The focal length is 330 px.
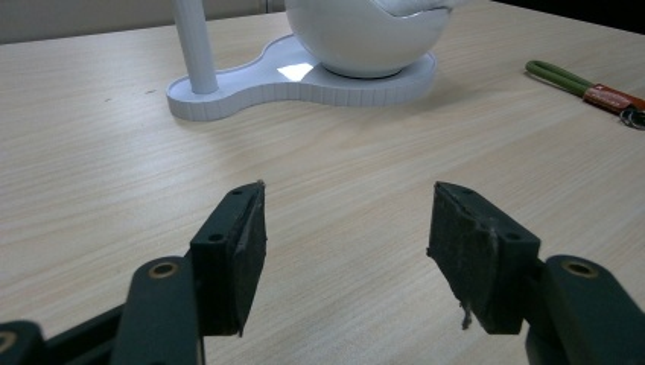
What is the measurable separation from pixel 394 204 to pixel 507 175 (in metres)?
0.081

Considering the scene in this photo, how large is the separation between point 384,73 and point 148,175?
191mm

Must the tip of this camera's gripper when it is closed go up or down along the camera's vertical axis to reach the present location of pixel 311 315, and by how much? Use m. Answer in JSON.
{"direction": "down", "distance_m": 0.045}

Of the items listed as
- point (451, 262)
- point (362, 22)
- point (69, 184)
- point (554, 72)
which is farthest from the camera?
point (554, 72)

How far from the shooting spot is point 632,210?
0.603ft

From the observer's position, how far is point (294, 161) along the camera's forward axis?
0.685ft

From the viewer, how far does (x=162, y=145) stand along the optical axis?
0.219 m

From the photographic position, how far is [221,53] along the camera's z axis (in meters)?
0.357

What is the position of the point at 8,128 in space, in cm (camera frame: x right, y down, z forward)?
(-22.0, -3.8, 23.0)

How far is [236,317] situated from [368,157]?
0.520 feet

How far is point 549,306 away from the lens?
6.0 centimetres

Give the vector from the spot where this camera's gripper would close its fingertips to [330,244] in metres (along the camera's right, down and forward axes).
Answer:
(-0.005, 0.022, 0.046)

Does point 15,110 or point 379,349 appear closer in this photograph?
point 379,349

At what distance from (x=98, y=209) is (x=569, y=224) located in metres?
0.249

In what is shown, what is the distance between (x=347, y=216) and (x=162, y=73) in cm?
24.8

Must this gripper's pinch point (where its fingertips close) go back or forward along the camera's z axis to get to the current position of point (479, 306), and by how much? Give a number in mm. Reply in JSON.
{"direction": "back", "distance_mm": 39}

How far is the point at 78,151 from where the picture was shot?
21.1 cm

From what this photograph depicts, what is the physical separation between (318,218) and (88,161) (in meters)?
0.149

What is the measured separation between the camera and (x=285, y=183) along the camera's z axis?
0.632ft

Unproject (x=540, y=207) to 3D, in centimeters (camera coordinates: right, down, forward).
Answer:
(12.2, 1.4, 18.4)

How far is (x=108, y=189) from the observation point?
18.4 cm

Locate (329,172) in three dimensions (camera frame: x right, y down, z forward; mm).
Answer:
(4, -6, 202)

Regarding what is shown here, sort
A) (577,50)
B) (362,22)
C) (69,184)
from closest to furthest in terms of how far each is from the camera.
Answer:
(69,184) < (362,22) < (577,50)

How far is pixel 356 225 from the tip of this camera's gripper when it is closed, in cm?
5.7

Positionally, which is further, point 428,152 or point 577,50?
point 577,50

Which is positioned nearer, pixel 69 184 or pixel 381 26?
pixel 69 184

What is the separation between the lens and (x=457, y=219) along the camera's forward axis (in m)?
0.086
